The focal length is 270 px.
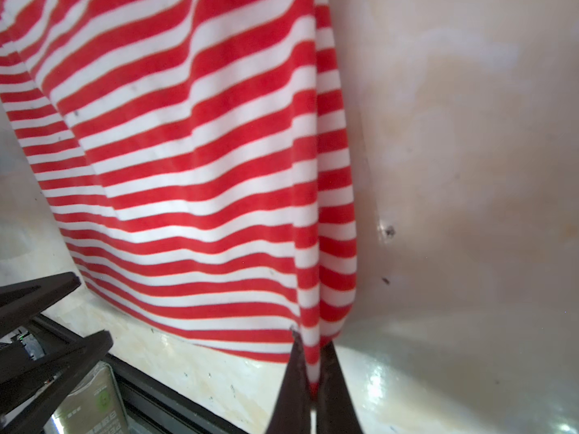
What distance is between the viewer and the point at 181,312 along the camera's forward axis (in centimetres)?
14.8

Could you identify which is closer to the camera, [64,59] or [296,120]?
[296,120]

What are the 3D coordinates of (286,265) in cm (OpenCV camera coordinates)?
(-0.1, 1.5, 9.5)

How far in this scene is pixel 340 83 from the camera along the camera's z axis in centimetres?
7.0

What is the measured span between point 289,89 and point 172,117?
0.161 ft

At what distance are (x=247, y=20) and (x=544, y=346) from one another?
0.353ft

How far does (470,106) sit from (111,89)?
0.405 ft

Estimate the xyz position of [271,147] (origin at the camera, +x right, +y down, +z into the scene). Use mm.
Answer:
(-5, -20, 81)

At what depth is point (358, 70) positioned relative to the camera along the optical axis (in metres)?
0.067

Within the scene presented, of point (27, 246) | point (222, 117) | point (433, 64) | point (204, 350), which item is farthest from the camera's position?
point (27, 246)

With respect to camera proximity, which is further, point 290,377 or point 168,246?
point 168,246

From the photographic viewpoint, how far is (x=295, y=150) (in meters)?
0.072

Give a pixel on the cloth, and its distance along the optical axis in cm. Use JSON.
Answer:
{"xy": [195, 154], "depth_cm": 9.4}

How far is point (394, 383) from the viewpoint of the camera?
9.6 cm

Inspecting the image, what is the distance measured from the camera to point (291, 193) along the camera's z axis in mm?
83

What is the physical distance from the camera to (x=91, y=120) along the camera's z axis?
126 mm

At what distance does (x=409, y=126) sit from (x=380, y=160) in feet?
0.037

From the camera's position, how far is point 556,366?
66 mm
